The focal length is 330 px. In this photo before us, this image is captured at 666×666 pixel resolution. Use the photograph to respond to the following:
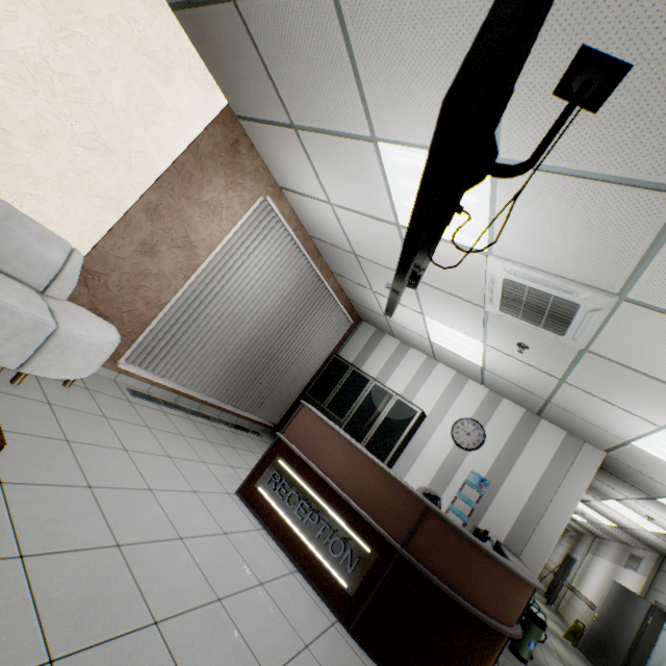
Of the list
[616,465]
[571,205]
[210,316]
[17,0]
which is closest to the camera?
[571,205]

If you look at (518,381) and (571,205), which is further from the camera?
(518,381)

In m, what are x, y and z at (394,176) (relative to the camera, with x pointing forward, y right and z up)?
(2.93, 0.55, 1.38)

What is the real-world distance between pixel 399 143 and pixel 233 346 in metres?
3.67

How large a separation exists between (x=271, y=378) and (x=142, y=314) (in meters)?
2.68

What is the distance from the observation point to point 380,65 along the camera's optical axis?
2.13 meters

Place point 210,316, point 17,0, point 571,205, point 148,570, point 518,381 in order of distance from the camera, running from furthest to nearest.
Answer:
point 518,381, point 210,316, point 17,0, point 571,205, point 148,570

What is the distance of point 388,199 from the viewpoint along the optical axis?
10.7 ft

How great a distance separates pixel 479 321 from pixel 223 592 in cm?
376

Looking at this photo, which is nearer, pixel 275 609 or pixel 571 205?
pixel 571 205

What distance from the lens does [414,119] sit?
2311 mm

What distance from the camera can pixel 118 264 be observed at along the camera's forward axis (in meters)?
3.56

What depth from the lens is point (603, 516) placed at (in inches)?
367

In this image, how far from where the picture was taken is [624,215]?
1.96m

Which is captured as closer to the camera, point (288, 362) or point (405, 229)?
point (405, 229)

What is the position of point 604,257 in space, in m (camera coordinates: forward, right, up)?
(2.28, 1.86, 0.52)

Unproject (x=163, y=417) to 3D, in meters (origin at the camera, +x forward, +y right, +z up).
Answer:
(4.09, -2.08, -1.04)

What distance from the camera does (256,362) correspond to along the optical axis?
5.71 m

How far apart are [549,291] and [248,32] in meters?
3.23

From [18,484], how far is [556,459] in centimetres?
661

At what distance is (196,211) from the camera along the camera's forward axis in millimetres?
3939

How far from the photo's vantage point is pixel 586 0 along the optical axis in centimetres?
134

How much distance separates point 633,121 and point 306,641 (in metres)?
3.57
